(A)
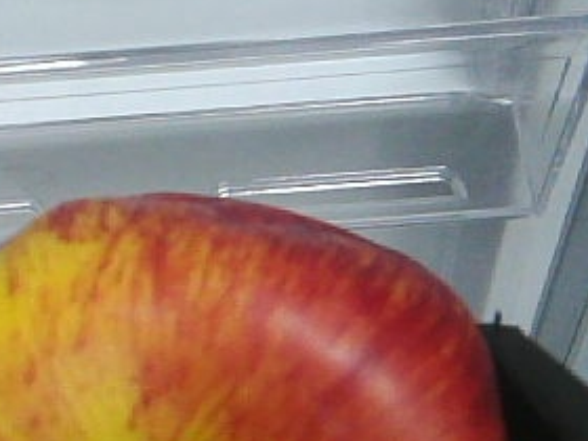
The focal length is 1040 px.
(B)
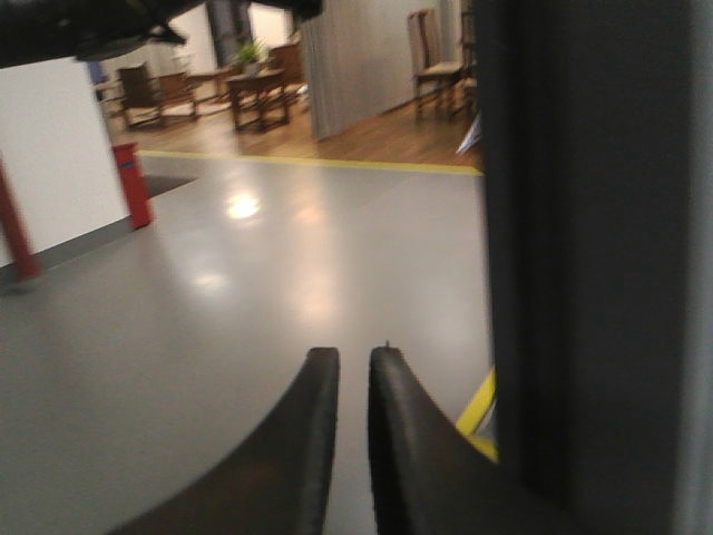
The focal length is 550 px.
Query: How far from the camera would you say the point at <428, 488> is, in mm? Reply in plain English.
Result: Seen from the camera, the point at <428, 488> lies at a depth of 86 millimetres.
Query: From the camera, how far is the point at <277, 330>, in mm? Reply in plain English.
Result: The image puts the point at <277, 330> at a depth of 2127 millimetres.
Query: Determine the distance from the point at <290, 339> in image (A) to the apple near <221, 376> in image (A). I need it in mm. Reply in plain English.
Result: distance from the point at <290, 339> in image (A) to the apple near <221, 376> in image (A) is roughly 7 millimetres
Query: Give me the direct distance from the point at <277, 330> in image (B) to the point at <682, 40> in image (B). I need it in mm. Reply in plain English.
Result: From the point at <277, 330> in image (B) to the point at <682, 40> in image (B) it is 2039 millimetres.
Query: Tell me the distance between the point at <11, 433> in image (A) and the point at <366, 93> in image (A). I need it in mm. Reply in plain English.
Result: Straight-line distance, the point at <11, 433> in image (A) to the point at <366, 93> in image (A): 251 millimetres.
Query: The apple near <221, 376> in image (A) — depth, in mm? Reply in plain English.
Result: Along the camera's viewing axis, the apple near <221, 376> in image (A) is 91 millimetres out.
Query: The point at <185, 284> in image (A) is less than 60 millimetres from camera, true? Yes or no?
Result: no
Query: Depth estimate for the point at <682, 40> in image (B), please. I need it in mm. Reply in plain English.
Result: The image puts the point at <682, 40> in image (B) at a depth of 163 millimetres.
